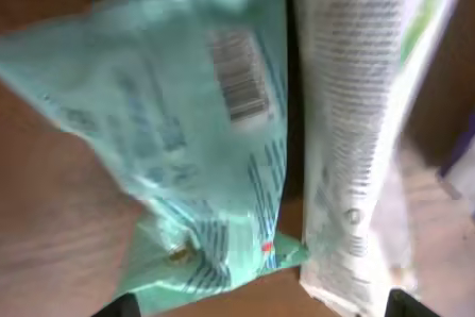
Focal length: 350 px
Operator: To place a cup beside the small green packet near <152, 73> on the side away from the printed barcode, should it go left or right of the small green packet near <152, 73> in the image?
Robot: left
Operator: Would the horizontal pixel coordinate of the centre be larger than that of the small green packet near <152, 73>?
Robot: yes
